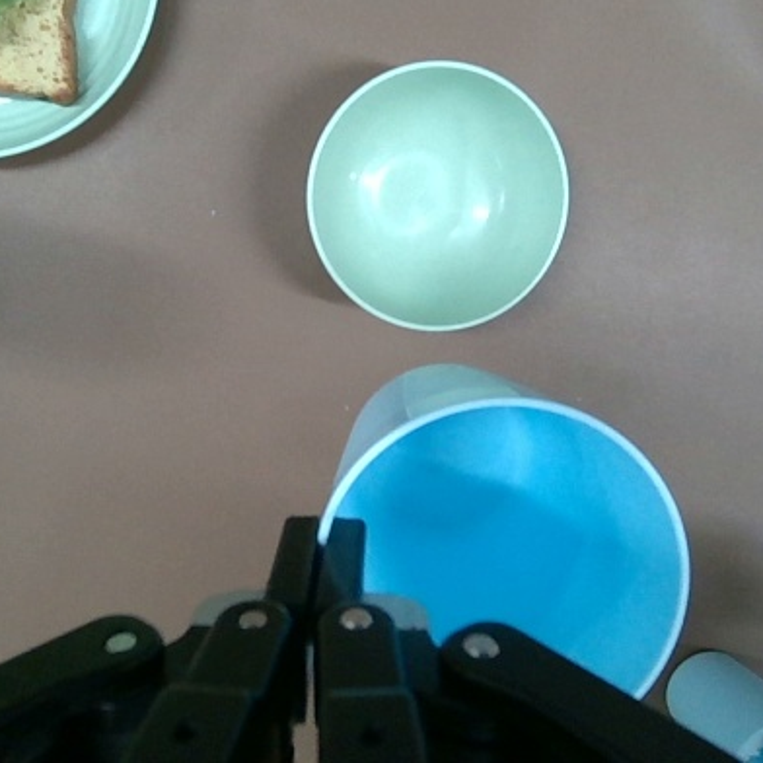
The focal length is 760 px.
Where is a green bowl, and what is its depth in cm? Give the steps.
Location: (436, 193)
Endpoints: (437, 61), (437, 329)
Size in pixels = 329 − 61 = 268 px
Physical size ≈ 13.5 cm
Distance = focal length × physical size / size in pixels = 760 × 13.5 / 268 = 38.3 cm
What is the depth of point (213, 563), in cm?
44.7
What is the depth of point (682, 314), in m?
0.467
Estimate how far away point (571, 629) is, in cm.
17.4
